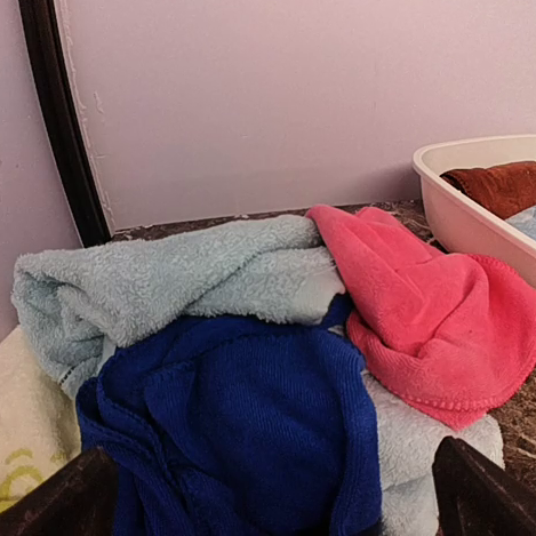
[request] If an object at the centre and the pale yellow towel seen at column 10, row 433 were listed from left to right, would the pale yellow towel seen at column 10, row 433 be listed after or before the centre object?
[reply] before
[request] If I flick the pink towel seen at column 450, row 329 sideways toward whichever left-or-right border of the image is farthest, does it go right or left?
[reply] left
